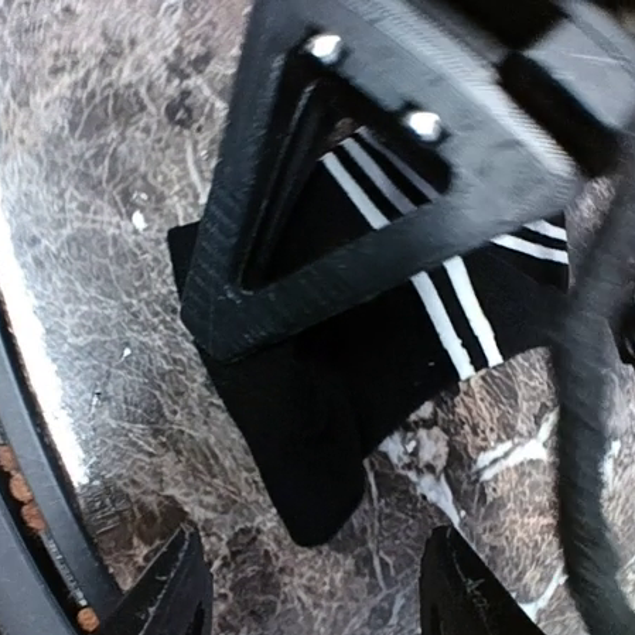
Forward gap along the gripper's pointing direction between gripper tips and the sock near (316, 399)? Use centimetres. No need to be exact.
~4 centimetres

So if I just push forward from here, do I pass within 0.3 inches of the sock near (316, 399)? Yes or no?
no

